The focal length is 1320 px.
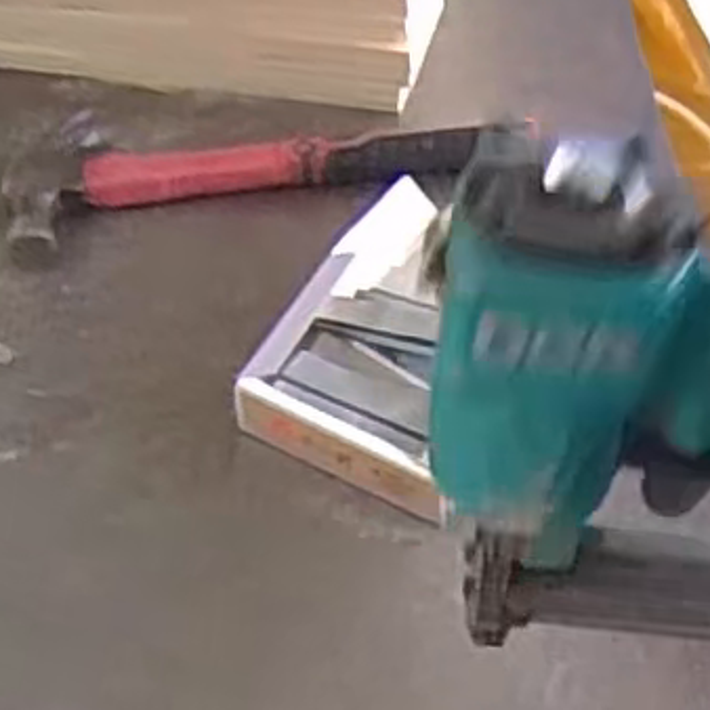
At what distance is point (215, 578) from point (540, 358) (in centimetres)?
34.0

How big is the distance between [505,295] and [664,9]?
1328 millimetres

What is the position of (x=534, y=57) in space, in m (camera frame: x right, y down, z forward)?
(0.132, -0.218, 0.952)

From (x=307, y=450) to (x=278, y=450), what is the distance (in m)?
0.025

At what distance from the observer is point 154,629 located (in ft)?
1.992

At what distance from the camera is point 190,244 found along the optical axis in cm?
79.1

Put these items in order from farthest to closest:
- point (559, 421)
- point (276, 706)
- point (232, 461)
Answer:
point (232, 461) > point (276, 706) > point (559, 421)

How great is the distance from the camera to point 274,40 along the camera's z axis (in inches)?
34.83

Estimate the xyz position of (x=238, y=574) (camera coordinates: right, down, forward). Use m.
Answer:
(-0.054, 0.101, 0.626)

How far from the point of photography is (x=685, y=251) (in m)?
0.317

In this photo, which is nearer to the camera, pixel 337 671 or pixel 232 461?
pixel 337 671

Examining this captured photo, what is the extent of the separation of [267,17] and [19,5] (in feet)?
0.575

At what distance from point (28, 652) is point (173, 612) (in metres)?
0.064

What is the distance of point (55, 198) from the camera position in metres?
0.796

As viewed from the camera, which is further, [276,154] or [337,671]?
[276,154]

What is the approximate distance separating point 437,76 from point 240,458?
0.347 m

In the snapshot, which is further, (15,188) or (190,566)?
(15,188)

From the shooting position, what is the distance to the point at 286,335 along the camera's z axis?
0.694 meters

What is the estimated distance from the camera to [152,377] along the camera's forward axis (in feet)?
2.365

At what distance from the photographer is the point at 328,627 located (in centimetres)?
60.3

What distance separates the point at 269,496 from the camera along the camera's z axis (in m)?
0.654

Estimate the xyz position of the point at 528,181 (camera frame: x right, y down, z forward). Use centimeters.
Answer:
(4.2, -4.2, 31.8)

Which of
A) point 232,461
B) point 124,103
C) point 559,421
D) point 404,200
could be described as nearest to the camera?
point 559,421
